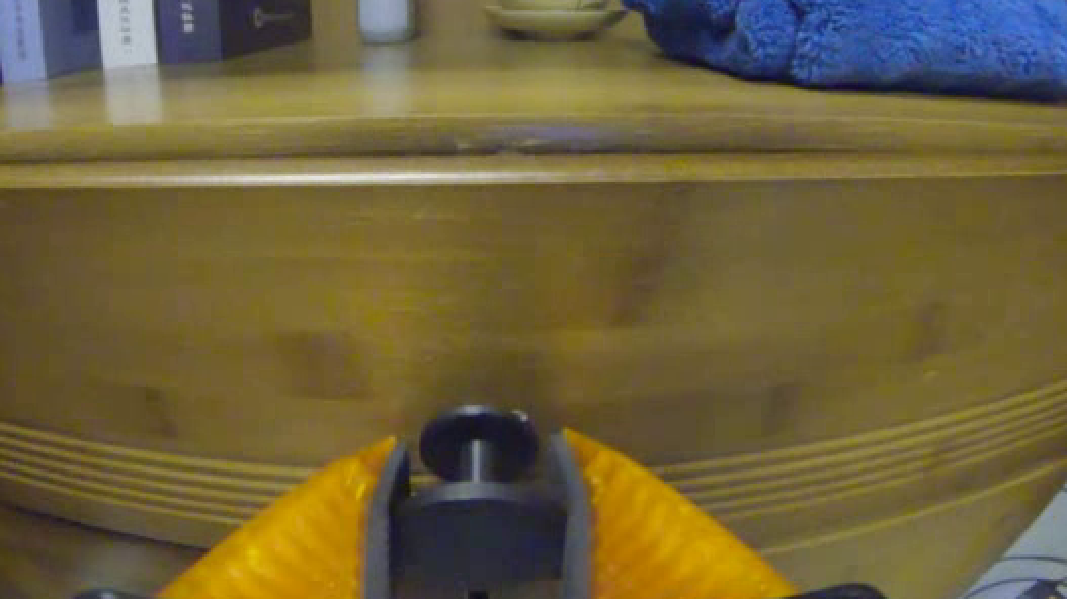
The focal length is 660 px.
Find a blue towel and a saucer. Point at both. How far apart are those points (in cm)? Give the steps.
Blue towel: pixel (780, 11), depth ≈ 18.4 cm
Saucer: pixel (537, 21), depth ≈ 36.8 cm
Offset in the image plane ≈ 8.1 cm
Depth offset = 36.8 - 18.4 = 18.4 cm
Total distance = sqrt(offset in the image plane^2 + depth offset^2) = sqrt(8.1^2 + 18.4^2) = 20.1 cm
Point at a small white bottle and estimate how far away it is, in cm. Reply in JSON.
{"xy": [383, 1], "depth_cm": 37.6}
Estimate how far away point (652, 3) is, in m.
0.277
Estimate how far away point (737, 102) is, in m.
0.163
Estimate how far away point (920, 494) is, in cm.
17.4
